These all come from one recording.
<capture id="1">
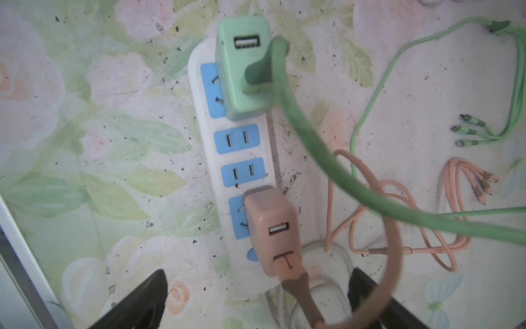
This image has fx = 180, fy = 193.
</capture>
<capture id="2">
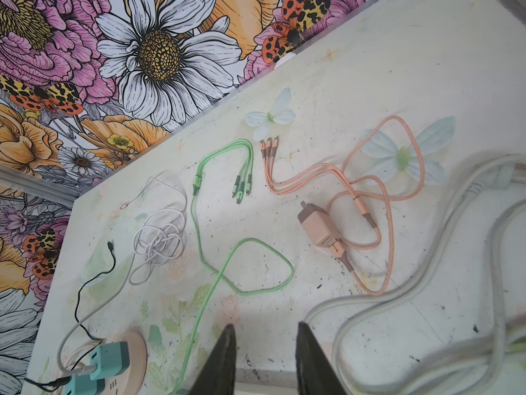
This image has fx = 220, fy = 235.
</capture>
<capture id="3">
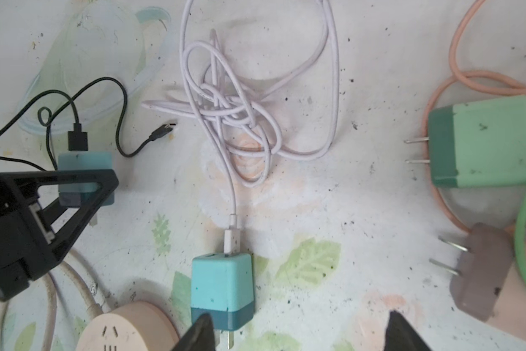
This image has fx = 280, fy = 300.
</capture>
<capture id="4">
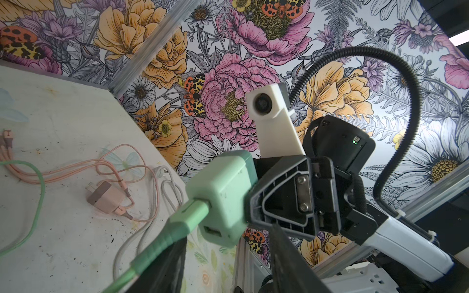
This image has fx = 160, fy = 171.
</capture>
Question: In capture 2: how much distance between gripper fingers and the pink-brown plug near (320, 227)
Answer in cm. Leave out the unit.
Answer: 18.1

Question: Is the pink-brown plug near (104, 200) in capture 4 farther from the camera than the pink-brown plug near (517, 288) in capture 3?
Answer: yes

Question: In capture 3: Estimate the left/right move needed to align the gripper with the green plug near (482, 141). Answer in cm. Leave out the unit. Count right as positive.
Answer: 8.8

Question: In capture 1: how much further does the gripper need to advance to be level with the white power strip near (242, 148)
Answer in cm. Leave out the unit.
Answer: 6.8

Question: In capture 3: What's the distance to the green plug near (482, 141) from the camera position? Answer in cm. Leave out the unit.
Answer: 13.9

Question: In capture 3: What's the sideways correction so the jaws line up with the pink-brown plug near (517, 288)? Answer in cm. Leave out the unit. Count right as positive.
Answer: 9.9

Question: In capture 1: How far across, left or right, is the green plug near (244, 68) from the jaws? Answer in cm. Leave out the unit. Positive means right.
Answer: -0.8

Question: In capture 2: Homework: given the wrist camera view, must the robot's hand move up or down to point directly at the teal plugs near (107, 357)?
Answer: down

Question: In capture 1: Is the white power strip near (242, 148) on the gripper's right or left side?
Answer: left

